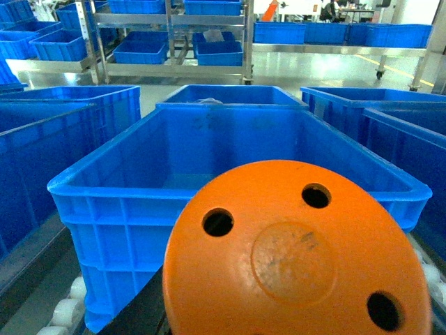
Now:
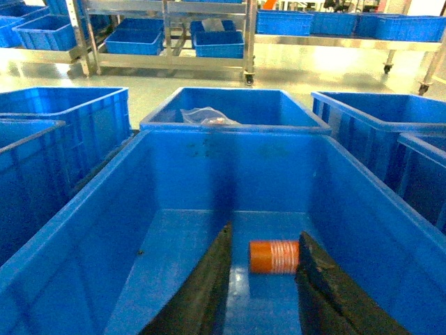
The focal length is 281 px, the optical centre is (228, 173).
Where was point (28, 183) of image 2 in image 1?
[71, 146]
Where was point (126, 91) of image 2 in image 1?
[138, 89]
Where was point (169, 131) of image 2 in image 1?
[179, 108]
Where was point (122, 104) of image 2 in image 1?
[135, 99]
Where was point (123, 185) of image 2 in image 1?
[147, 140]
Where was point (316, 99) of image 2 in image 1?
[304, 92]
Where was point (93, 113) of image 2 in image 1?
[113, 103]
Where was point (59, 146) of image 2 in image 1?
[91, 123]
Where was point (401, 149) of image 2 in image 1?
[366, 121]
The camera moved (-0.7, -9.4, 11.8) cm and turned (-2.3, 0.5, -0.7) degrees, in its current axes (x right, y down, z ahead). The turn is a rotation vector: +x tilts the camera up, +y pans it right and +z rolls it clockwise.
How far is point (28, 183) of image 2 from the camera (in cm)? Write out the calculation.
In image 1: (71, 146)
Lens distortion: small
Corrected for the turn = (71, 146) rotated by (2.3, -0.5, 0.7) degrees = (67, 132)
Shift in y = 132 − 183 = -51 px
Pixels from centre = 132 − 173 = -41 px
Depth = (focal length × move down − pixels from centre × move ahead) ÷ shift = (281 × (-9.4) − (-41) × 11.8) ÷ (-51) = (-2641.4 − (-483.8)) ÷ (-51) = -2157.6 ÷ (-51) = 42.3 cm
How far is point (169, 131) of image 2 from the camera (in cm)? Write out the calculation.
In image 1: (179, 108)
Lens distortion: small
Corrected for the turn = (179, 108) rotated by (2.3, -0.5, 0.7) degrees = (177, 95)
Shift in y = 95 − 131 = -36 px
Pixels from centre = 95 − 173 = -78 px
Depth = (focal length × move down − pixels from centre × move ahead) ÷ shift = (281 × (-9.4) − (-78) × 11.8) ÷ (-36) = (-2641.4 − (-920.4)) ÷ (-36) = -1721 ÷ (-36) = 47.8 cm
